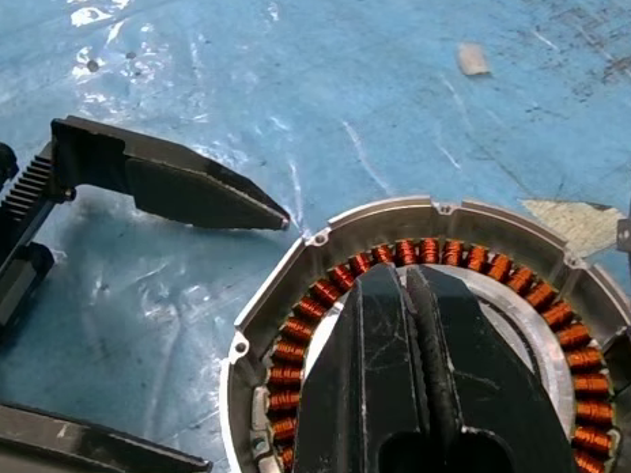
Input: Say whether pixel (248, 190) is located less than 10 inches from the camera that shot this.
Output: yep
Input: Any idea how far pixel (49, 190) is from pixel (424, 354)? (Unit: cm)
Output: about 13.4 centimeters
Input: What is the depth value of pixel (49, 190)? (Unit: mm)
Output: about 161 millimeters
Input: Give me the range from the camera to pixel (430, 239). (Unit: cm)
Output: about 14.5 centimeters
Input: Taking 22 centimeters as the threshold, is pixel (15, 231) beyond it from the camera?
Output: nope
